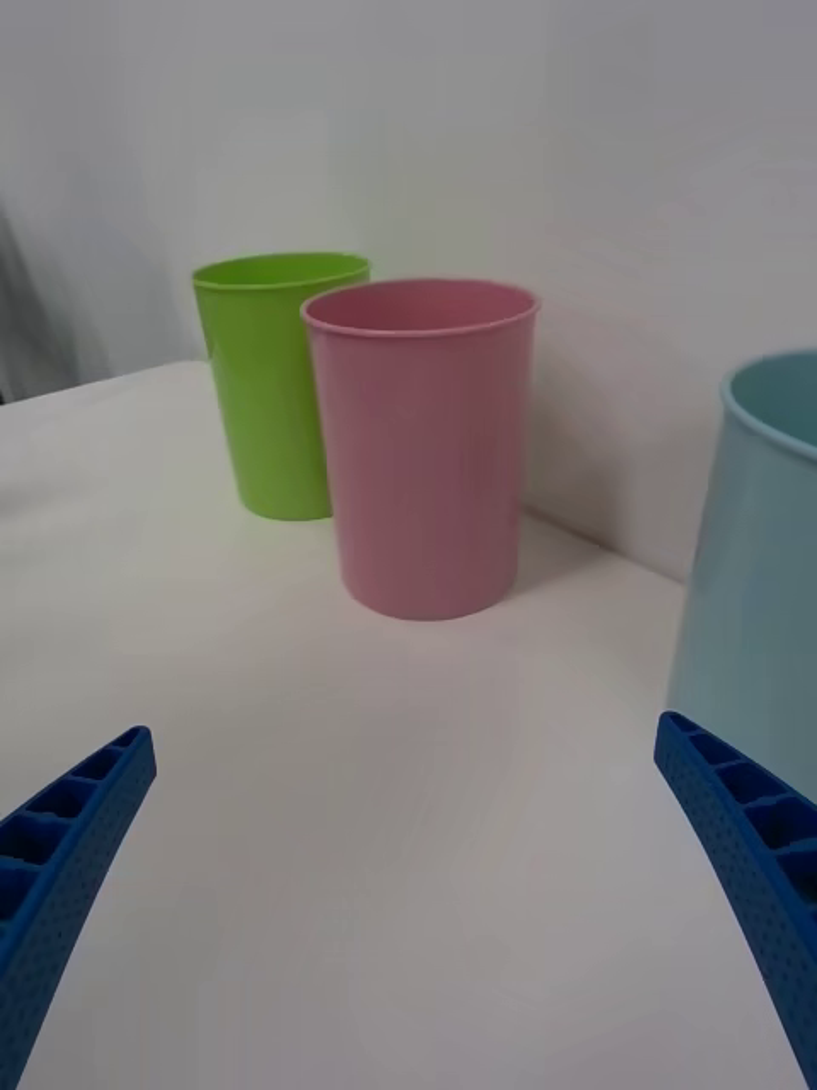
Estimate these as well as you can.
Longest side of the pink bin at <426, 452> — how long in m? Roughly is fine.
0.27 metres
What's the depth to the light blue bin at <758, 562> in m? Roughly is fine.
0.28 metres
Could you figure out which of the lime green bin at <274, 384> and the pink bin at <426, 452> is farther away?
the lime green bin
From this photo, how wide is the pink bin at <426, 452> in m? Roughly is fine.
0.14 metres
